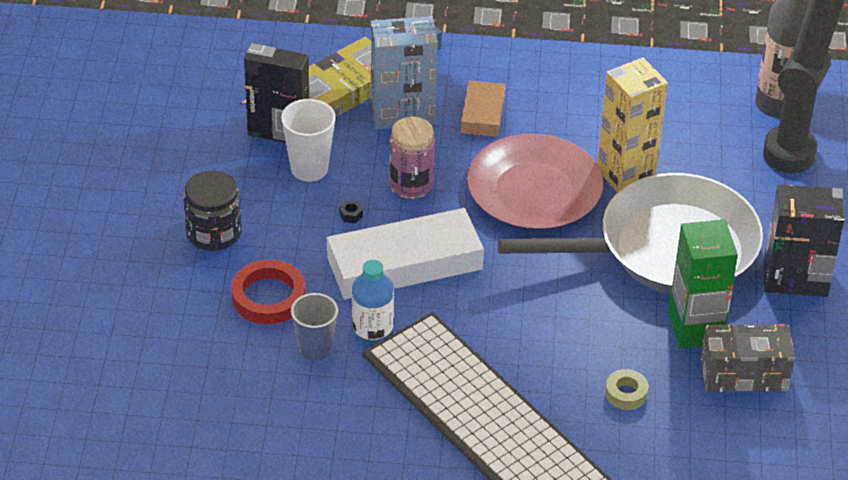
Depth order question: does point [144, 53] come after the box near [747, 357] going away from the camera?
A: Yes
B: No
A

Depth order question: does point [523, 30] come after point [724, 141] going away from the camera?
A: No
B: Yes
B

Point [352, 299] is how far from the camera?
A: 1.9m
B: 3.3m
B

What depth does the camera see the jar near [212, 210] at?
A: 1.0m
B: 0.5m
C: 1.8m
D: 3.4m
D

